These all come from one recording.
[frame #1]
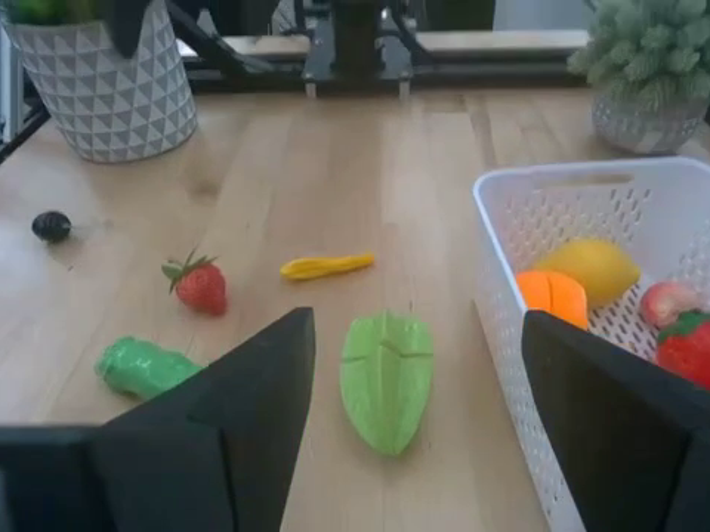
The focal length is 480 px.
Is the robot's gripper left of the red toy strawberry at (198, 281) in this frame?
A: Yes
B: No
B: No
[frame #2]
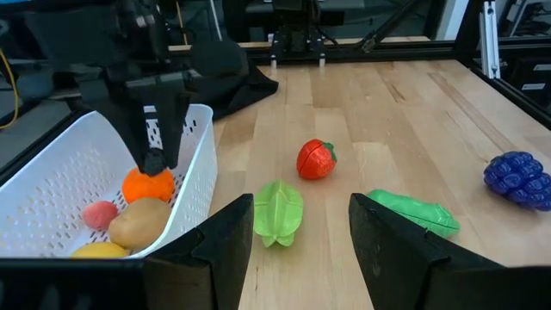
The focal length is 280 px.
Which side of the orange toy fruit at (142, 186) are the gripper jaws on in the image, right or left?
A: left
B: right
B: right
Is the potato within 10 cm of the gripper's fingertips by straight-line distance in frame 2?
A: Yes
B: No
B: No
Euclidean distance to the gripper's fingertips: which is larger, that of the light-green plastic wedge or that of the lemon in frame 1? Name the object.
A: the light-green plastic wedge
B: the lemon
B: the lemon
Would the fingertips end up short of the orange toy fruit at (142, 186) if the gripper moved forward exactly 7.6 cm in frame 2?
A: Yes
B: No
A: Yes
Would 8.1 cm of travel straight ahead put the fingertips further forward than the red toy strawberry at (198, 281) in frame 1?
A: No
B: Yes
A: No
